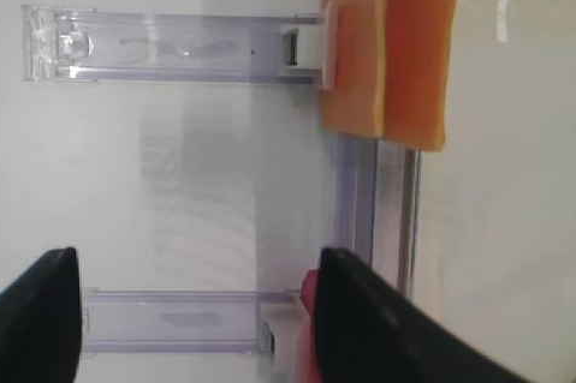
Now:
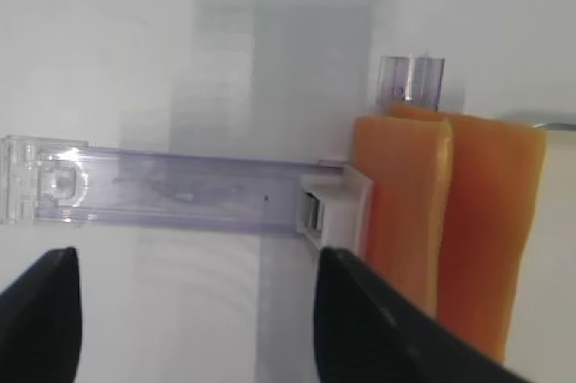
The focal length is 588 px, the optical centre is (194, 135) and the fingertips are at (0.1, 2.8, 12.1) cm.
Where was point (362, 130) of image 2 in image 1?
out of view
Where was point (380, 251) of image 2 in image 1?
[344, 67]
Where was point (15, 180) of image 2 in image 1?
[36, 43]
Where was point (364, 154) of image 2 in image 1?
out of view
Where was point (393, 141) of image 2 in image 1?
out of view
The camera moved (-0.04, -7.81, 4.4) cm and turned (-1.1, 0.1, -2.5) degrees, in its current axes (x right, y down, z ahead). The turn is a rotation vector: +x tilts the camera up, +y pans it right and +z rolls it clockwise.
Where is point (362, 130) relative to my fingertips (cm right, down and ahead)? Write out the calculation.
Same point in image 1: out of view, so can't triangulate
Depth ≈ 24.3 cm
Right of the camera = (x - centre x) * depth / focal length = (362 - 194) * 24.3 / 588 = 6.9 cm
Down from the camera = (y - centre y) * depth / focal length = (130 - 135) * 24.3 / 588 = -0.2 cm
From the fingertips = (right, down, depth) - fingertips = (6.9, -0.2, 24.3) - (0.1, 2.8, 12.1) = (6.8, -3.0, 12.2) cm
Between the fingers? no
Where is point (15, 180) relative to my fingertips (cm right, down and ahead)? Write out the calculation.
Same point in image 1: (36, 43)
Lens distortion: small
Without the rotation = (36, 43) rotated by (1.1, -0.1, 2.5) degrees = (39, 24)
Shift in y = 24 - 180 = -156 px
Pixels from centre = 24 - 135 = -111 px
Depth = (focal length * move down - pixels from centre * move ahead) / shift = (588 * (-7.81) - (-111) * 4.4) / (-156) = (-4592.28 - (-488.4)) / (-156) = -4103.88 / (-156) = 26.3 cm
Right of the camera = (x - centre x) * depth / focal length = (15 - 194) * 26.3 / 588 = -8.0 cm
Down from the camera = (y - centre y) * depth / focal length = (180 - 135) * 26.3 / 588 = 2.0 cm
From the fingertips = (right, down, depth) - fingertips = (-8.0, 2.0, 26.3) - (0.1, 2.8, 12.1) = (-8.1, -0.8, 14.2) cm
Between the fingers? no
